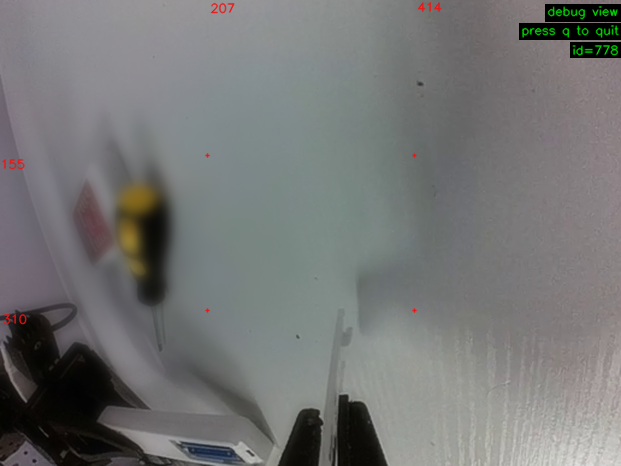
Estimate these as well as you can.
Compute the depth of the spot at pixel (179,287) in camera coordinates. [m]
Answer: Roughly 0.225 metres
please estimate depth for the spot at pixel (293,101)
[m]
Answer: Roughly 0.112 metres
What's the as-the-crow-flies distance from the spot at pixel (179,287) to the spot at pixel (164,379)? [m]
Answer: Roughly 0.180 metres
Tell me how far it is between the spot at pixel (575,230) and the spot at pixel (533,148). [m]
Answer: Roughly 0.019 metres
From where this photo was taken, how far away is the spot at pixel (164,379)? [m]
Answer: Roughly 0.355 metres
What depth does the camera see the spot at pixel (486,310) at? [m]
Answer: Roughly 0.094 metres
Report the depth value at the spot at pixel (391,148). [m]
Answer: Roughly 0.096 metres
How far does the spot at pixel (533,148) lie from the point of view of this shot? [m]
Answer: Roughly 0.072 metres
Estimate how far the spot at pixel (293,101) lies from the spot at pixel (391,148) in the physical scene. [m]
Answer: Roughly 0.034 metres
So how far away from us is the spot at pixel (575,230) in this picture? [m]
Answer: Roughly 0.072 metres
